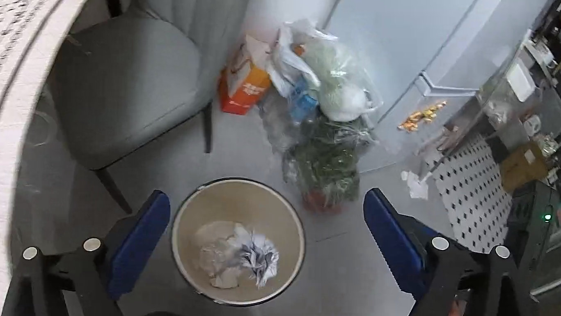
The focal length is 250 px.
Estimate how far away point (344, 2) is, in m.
0.866
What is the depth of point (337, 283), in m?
0.786
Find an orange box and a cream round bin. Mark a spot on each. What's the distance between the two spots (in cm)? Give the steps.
Orange box: pixel (246, 80), depth ≈ 92.4 cm
Cream round bin: pixel (248, 203), depth ≈ 52.6 cm
Offset across the image ≈ 33.0 cm
Depth offset = 92.4 - 52.6 = 39.8 cm
Total distance = √(offset across the image² + depth offset²) = √(33.0² + 39.8²) = 51.7 cm
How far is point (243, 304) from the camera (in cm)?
33.8
